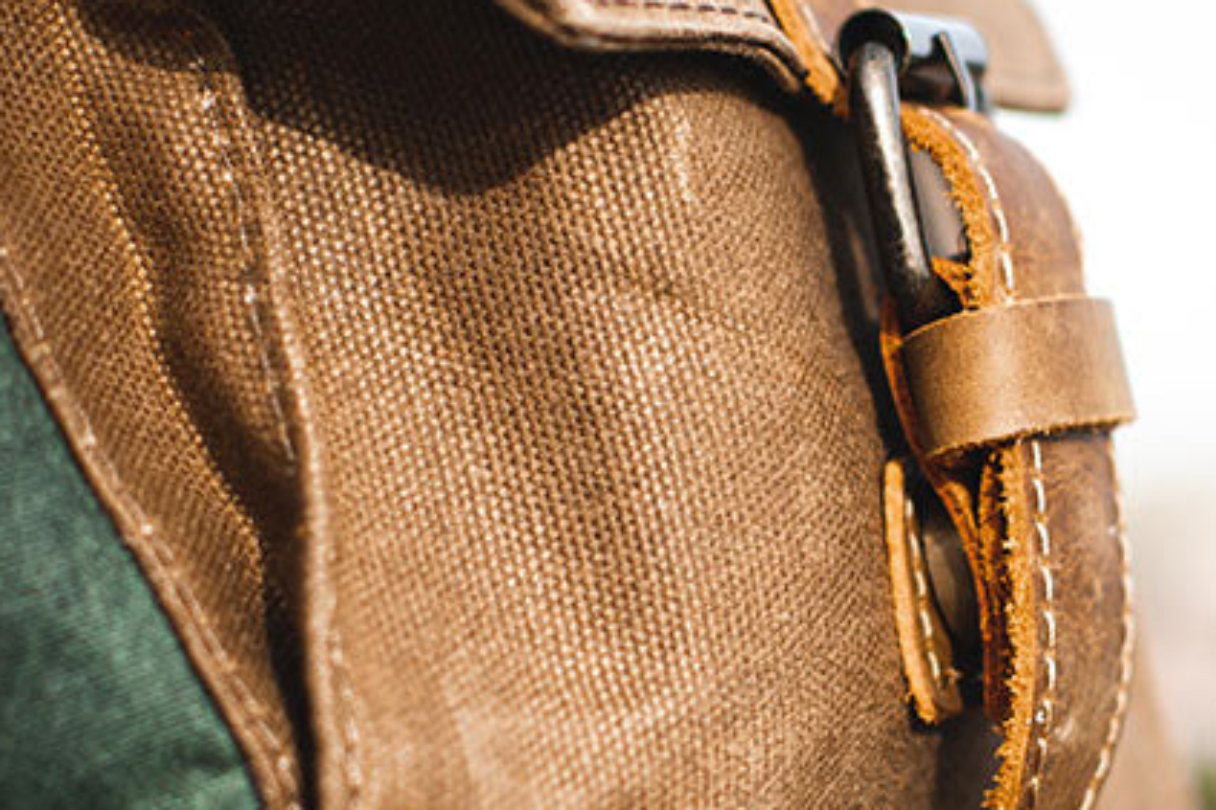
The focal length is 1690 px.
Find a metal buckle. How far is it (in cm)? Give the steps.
Pixel: (881, 136)
Opposite edges: (904, 15), (904, 331)
Span in pixels = 331 - 15 = 316 px
Physical span ≈ 3.6 cm
Distance from the camera = focal length * physical span / span in pixels = 1690 * 3.6 / 316 = 19.3 cm
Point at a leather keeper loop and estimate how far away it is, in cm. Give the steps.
Pixel: (1016, 374)
Opposite edges: (909, 392), (1122, 354)
Span in pixels = sqrt((1122 - 909)^2 + (392 - 354)^2) = 216 px
Physical span ≈ 2.4 cm
Distance from the camera = focal length * physical span / span in pixels = 1690 * 2.4 / 216 = 18.8 cm
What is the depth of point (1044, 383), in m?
0.188
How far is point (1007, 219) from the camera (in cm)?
19.1
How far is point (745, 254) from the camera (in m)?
0.190
